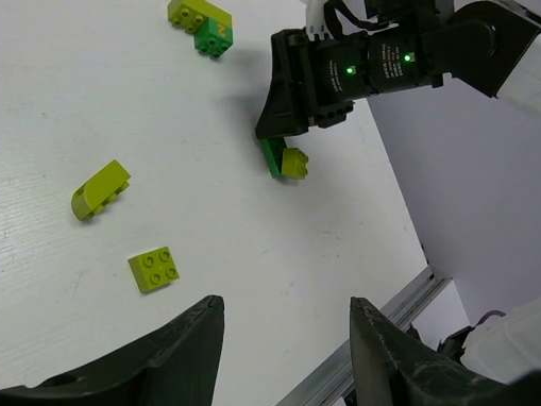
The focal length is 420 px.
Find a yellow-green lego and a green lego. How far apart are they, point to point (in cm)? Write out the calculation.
Yellow-green lego: pixel (108, 183), depth ~ 34.0 cm
Green lego: pixel (213, 36), depth ~ 45.5 cm
Offset in the image plane ~ 19.2 cm
Depth offset = 45.5 - 34.0 = 11.5 cm
Straight-line distance = sqrt(offset in the image plane**2 + depth offset**2) = sqrt(19.2**2 + 11.5**2) = 22.4 cm
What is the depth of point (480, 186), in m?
0.71
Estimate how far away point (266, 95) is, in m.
0.54
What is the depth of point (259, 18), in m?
0.56
